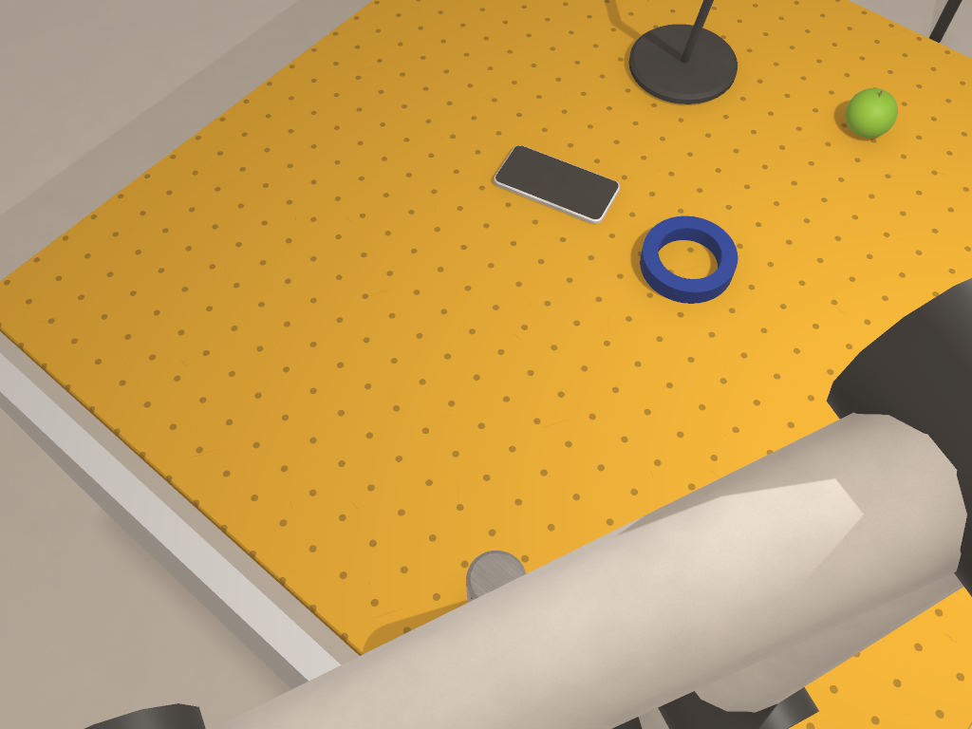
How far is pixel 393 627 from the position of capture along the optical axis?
0.910m

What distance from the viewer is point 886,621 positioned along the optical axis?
48.6 cm

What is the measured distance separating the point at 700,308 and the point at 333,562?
513mm

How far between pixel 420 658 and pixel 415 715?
2.5 cm

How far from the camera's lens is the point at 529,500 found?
0.976 m

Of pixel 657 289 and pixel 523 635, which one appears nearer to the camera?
pixel 523 635

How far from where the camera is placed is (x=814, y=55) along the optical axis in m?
1.309

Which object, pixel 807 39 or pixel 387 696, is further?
pixel 807 39

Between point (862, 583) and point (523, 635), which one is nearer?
point (862, 583)

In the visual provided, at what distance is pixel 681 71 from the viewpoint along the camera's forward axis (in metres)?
1.269

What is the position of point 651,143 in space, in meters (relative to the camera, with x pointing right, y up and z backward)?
(0.220, 0.293, -1.227)

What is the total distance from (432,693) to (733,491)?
0.531ft

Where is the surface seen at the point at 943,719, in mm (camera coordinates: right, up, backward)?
(428, -332, -865)

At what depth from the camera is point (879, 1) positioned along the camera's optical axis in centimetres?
227.5

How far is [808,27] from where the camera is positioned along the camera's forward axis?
1338mm

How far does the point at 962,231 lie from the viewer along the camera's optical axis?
1151mm

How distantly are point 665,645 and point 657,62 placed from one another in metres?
1.048

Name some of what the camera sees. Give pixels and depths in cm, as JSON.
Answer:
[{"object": "phone", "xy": [557, 184], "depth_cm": 118.2}]
